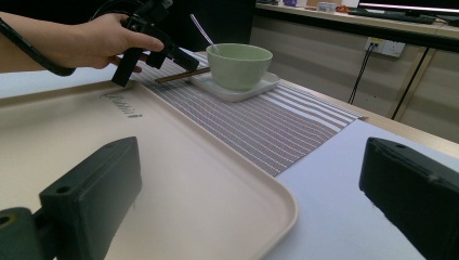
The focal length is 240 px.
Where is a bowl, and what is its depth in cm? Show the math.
Location: (239, 67)
Edge pixels: (210, 67), (267, 67)
Size in the image = 267 - 210 = 57 px
Real size ≈ 10.1 cm
Depth = focal length · real size / size in the image = 240 · 10.1 / 57 = 42.5 cm
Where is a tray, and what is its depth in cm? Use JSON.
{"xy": [214, 211], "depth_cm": 20.6}
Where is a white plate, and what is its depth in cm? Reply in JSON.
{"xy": [202, 80], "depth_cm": 47.1}
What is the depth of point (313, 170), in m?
0.265
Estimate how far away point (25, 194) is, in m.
0.207
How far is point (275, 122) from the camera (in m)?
0.353
